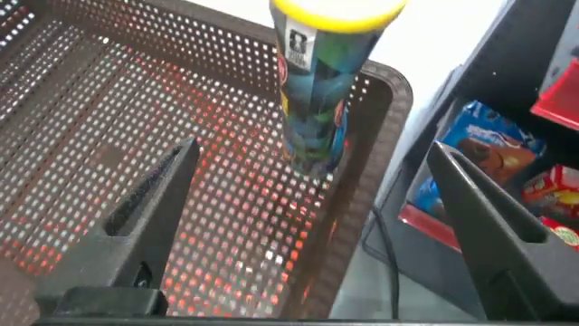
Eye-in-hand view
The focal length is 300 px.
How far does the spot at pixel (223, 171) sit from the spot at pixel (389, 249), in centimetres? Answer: 57.9 cm.
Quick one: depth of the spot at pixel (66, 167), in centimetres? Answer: 33.9 cm.
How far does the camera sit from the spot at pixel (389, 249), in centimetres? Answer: 75.6 cm.
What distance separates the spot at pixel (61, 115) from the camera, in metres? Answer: 0.360 m.
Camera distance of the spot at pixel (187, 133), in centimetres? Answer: 34.2 cm.
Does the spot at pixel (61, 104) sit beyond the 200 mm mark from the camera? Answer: Yes.
